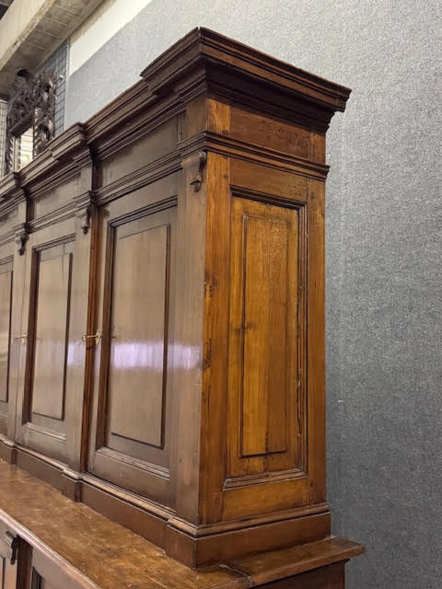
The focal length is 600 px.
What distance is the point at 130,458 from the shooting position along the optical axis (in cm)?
202

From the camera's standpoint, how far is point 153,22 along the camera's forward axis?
4.00 meters

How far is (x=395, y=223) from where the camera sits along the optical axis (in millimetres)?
2361

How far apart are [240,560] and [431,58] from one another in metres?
1.90

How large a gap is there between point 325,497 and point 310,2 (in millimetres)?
2212

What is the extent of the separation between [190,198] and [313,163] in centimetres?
45

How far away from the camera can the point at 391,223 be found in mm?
2379

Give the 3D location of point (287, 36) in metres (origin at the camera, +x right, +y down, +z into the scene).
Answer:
(0.33, -1.27, 2.94)

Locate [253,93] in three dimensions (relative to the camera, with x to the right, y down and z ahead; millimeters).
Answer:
(99, -604, 1790)

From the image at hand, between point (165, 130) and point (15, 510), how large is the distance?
146 cm

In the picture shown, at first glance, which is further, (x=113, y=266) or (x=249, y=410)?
(x=113, y=266)

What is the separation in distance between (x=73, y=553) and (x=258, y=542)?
1.76 feet

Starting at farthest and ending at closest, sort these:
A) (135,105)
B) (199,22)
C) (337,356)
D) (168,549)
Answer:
(199,22)
(337,356)
(135,105)
(168,549)

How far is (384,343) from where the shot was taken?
7.76 feet

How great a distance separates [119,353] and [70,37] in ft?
13.3

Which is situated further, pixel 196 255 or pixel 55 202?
pixel 55 202

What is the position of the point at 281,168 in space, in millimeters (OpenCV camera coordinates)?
(191, -393, 1865)

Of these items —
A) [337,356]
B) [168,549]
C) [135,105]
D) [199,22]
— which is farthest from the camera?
[199,22]

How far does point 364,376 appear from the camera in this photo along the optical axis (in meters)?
2.43

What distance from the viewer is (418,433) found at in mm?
2217

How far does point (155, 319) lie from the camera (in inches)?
77.0

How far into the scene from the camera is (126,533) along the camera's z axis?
6.29 feet
